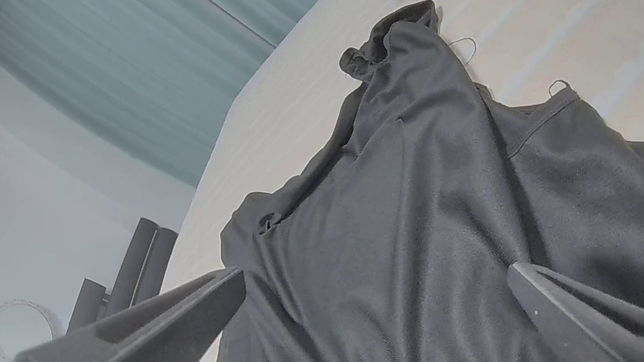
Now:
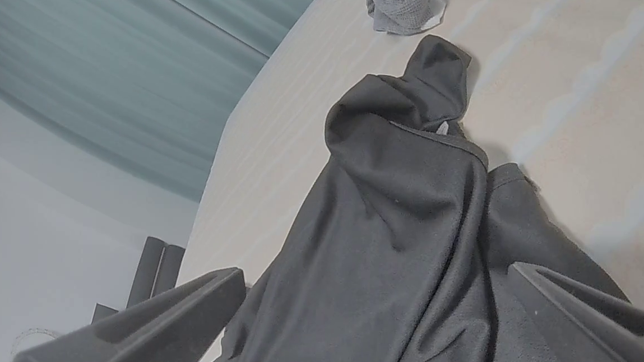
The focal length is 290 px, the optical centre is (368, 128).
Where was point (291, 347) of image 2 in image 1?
[313, 210]
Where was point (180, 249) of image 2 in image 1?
[173, 233]
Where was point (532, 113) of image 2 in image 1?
[492, 15]
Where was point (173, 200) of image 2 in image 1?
[170, 184]
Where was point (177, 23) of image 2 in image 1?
[192, 9]
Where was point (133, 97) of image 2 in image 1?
[140, 78]
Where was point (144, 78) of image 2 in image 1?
[154, 60]
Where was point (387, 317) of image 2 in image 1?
[398, 145]
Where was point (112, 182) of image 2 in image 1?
[111, 163]
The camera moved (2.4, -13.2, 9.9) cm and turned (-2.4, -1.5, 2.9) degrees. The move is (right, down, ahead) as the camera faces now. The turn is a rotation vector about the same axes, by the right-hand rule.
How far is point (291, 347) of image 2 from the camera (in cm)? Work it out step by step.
In image 1: (313, 210)
Lens distortion: too large to triangulate
Depth ≈ 24.2 cm
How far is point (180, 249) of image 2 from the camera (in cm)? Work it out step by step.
In image 1: (173, 233)
Lens distortion: too large to triangulate
Depth ≈ 203.6 cm
